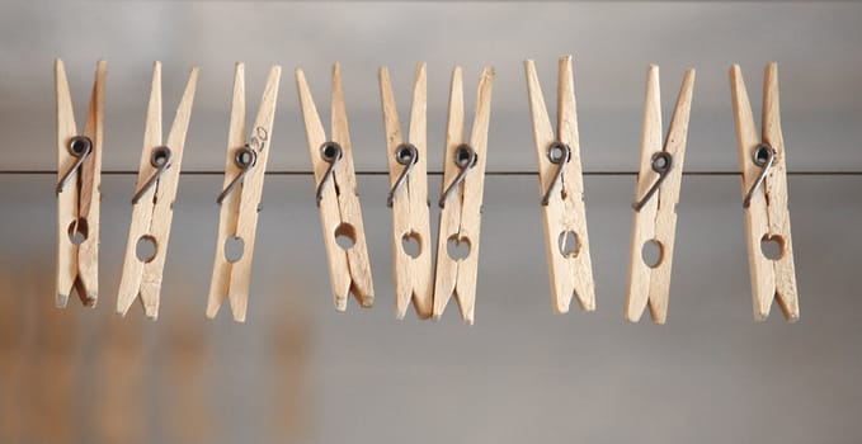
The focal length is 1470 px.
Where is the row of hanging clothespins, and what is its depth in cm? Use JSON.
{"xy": [415, 193], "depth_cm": 41.7}
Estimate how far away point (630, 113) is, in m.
0.486
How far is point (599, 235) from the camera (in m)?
0.482
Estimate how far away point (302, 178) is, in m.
0.482
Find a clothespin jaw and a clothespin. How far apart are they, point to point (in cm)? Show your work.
Clothespin jaw: pixel (461, 198), depth ≈ 41.5 cm
Clothespin: pixel (766, 197), depth ≈ 41.5 cm
Gap across the image ≈ 8.6 cm
Depth gap = 41.5 − 41.5 = 0.0 cm
Straight-line distance = √(gap across the image² + depth gap²) = √(8.6² + 0.0²) = 8.6 cm
